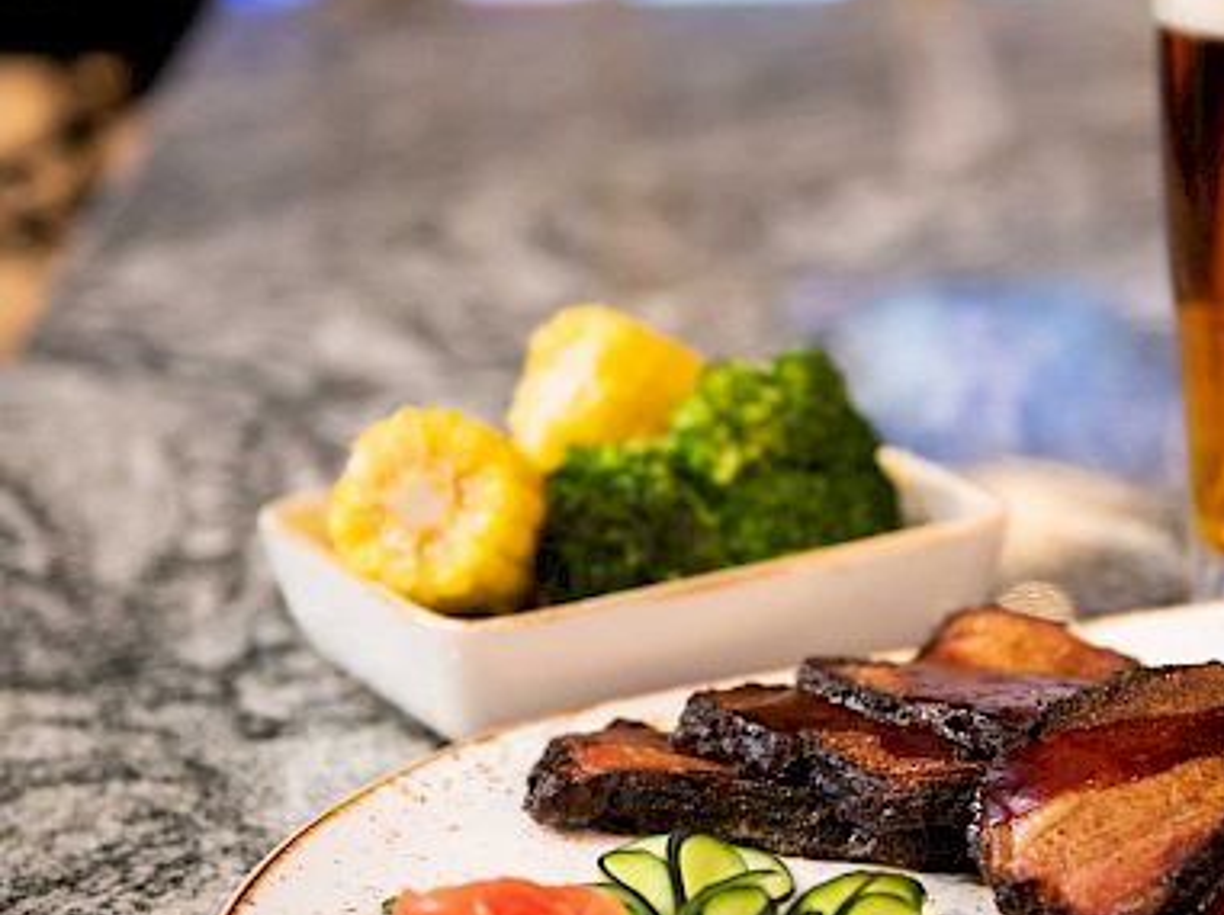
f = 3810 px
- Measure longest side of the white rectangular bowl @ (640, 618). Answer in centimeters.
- 15.0 centimeters.
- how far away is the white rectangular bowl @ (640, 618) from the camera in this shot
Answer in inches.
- 32.2 inches.
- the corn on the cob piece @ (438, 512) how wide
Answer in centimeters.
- 4.2 centimeters.
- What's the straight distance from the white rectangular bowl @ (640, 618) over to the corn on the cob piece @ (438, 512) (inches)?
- 2.1 inches.
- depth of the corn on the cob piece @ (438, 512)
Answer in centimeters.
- 83.4 centimeters.
